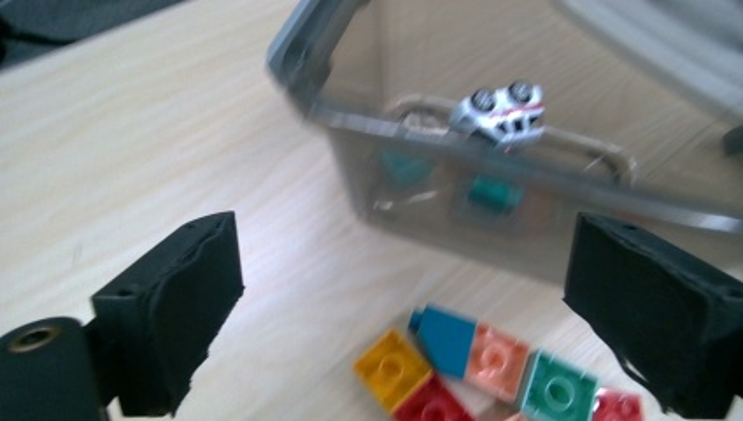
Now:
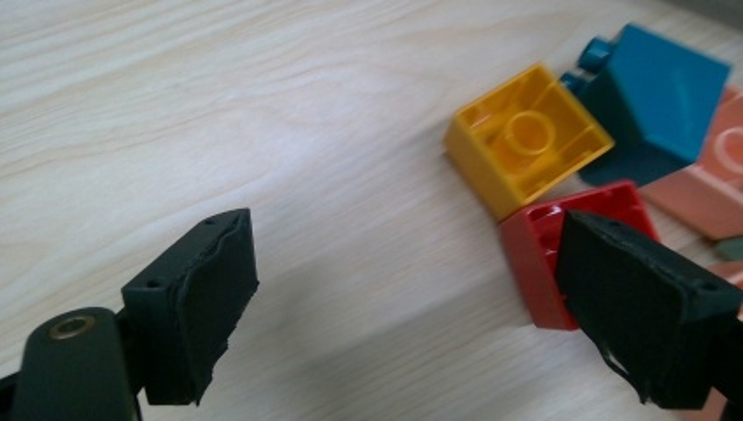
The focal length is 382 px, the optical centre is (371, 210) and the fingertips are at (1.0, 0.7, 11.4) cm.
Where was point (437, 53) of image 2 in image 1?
[345, 306]
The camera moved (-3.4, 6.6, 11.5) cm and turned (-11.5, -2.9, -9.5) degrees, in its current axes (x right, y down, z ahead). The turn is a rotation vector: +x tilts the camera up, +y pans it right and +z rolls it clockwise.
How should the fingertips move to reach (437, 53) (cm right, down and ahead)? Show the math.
Match in image 1: (345, 306)
Lens distortion: small
Without the rotation = (345, 306) rotated by (11.5, 2.9, 9.5) degrees = (356, 224)
Shift in y = 224 − 53 = 171 px
Pixels from centre = 224 − 210 = 14 px
Depth = (focal length × move down − pixels from centre × move ahead) / shift = (382 × 6.6 − 14 × 11.5) / 171 = (2521.2 − 161) / 171 = 2360.2 / 171 = 13.8 cm
Right of the camera = (x − centre x) × depth / focal length = (437 − 371) × 13.8 / 382 = 2.4 cm
Down from the camera = (y − centre y) × depth / focal length = (53 − 210) × 13.8 / 382 = -5.7 cm
From the fingertips = (right, down, depth) − fingertips = (2.4, -5.7, 13.8) − (1.0, 0.7, 11.4) = (1.4, -6.4, 2.4) cm
Between the fingers? no
